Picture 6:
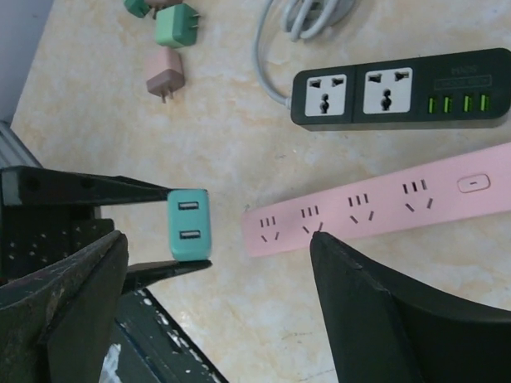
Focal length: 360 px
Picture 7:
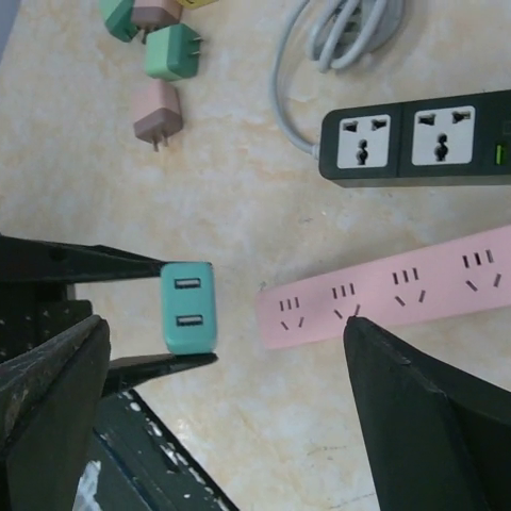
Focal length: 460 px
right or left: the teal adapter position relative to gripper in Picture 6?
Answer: left
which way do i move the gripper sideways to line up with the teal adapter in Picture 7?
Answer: left
